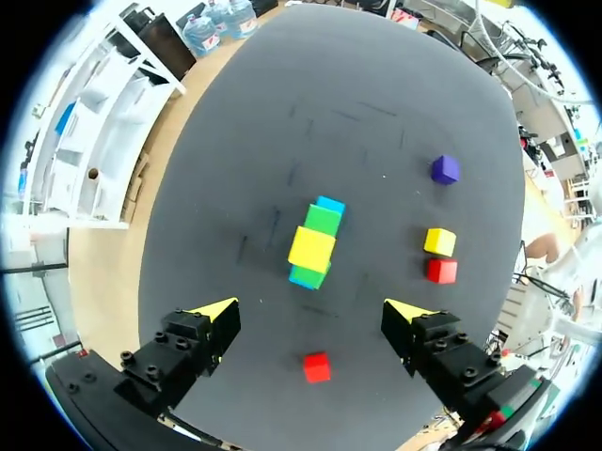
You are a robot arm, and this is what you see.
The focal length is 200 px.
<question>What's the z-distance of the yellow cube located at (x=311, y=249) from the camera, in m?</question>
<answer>0.159 metres</answer>
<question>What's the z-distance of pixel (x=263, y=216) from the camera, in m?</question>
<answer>0.250 metres</answer>
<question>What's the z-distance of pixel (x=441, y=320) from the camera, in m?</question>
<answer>0.064 metres</answer>
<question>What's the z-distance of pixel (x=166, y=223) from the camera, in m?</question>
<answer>0.254 metres</answer>
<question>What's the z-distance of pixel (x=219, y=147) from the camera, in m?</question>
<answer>0.255 metres</answer>
